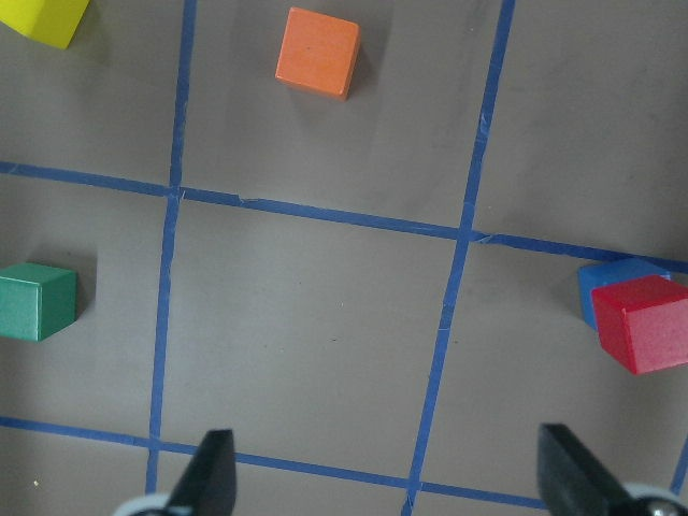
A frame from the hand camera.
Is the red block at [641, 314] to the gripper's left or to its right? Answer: Right for the red block at [641, 314].
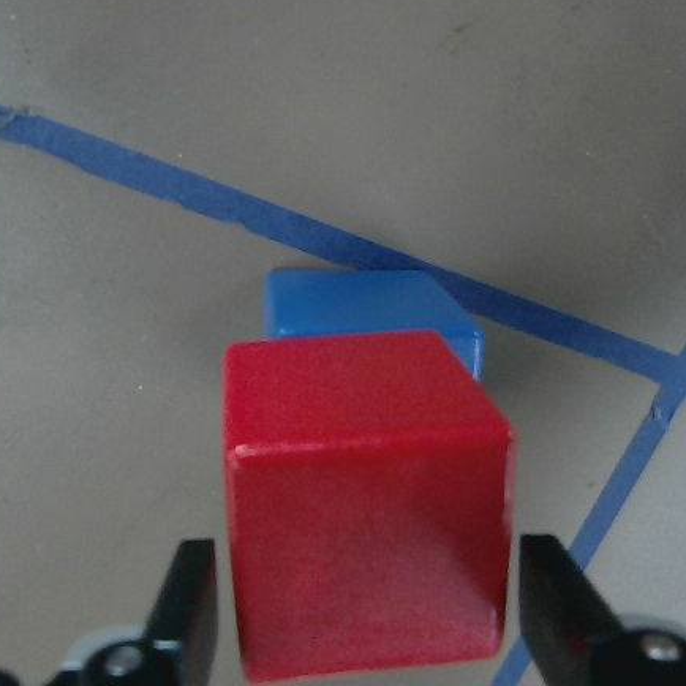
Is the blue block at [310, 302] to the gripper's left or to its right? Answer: Left for the blue block at [310, 302].
